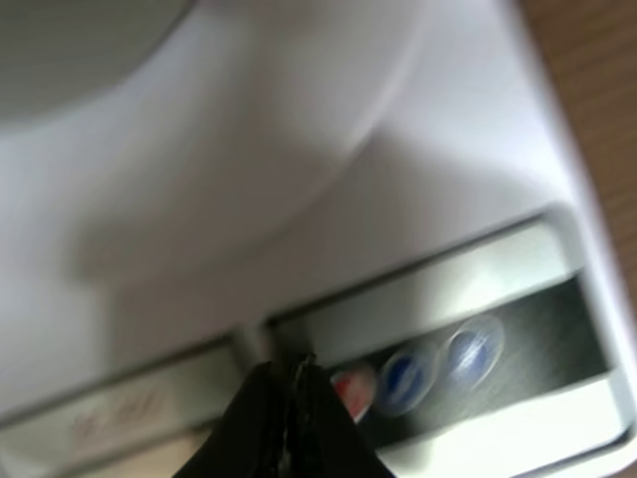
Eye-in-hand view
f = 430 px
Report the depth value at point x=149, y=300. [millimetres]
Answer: It's about 93 mm away.
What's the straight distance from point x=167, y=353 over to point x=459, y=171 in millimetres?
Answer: Just about 75 mm.
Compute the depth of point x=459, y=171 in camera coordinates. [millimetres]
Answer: Close to 92 mm.
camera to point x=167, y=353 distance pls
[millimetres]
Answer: Somewhere near 94 mm.
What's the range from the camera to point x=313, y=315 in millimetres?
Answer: 94 mm from the camera.
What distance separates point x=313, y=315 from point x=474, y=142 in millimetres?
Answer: 50 mm
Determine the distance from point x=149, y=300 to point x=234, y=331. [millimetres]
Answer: It's about 20 mm.
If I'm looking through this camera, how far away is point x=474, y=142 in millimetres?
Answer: I'd estimate 91 mm.
